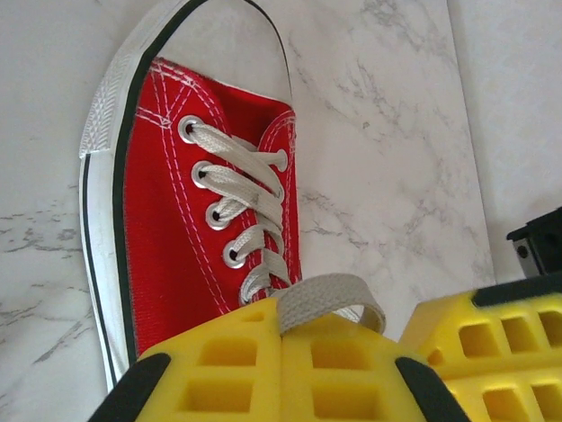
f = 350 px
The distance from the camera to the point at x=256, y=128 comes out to 147mm.
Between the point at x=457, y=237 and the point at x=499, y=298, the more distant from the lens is the point at x=457, y=237.
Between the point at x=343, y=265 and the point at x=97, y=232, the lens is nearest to the point at x=97, y=232.
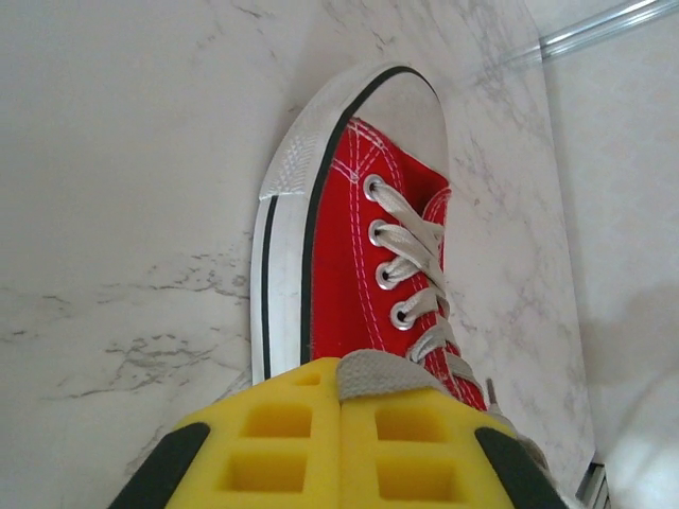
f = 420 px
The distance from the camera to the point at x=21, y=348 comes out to 92mm.
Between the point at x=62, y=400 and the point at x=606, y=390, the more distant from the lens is the point at x=606, y=390.
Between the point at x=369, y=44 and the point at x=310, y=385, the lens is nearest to the point at x=310, y=385.
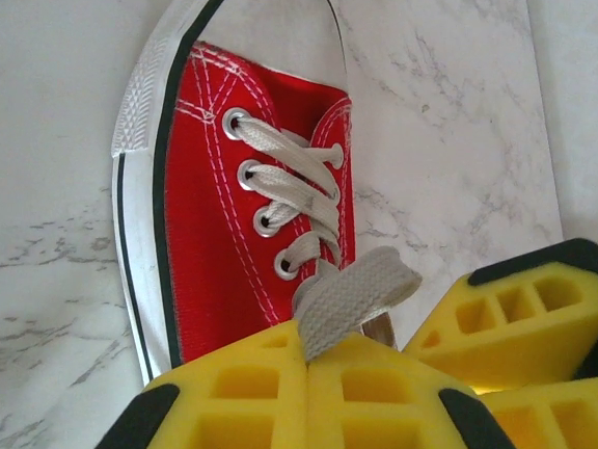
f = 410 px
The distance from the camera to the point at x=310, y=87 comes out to 144mm.
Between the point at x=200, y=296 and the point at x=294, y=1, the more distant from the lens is the point at x=294, y=1.
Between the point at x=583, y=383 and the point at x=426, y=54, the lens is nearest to the point at x=583, y=383.
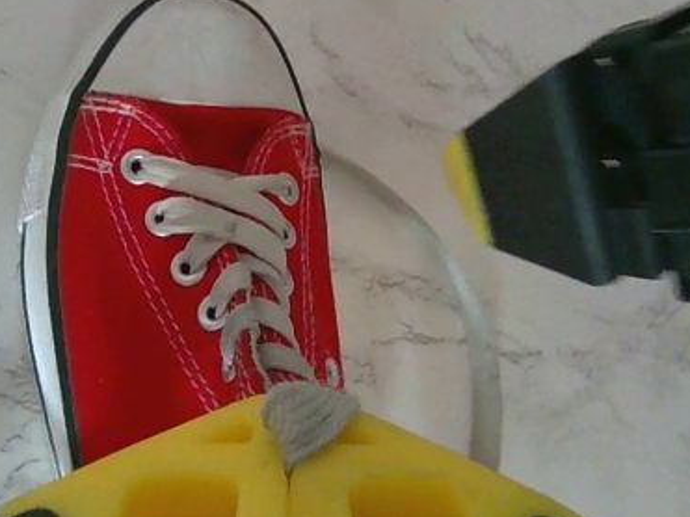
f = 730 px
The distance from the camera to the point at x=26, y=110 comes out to 220mm.
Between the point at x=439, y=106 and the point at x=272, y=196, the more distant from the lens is the point at x=439, y=106.
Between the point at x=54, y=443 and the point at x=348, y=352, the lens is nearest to the point at x=54, y=443.
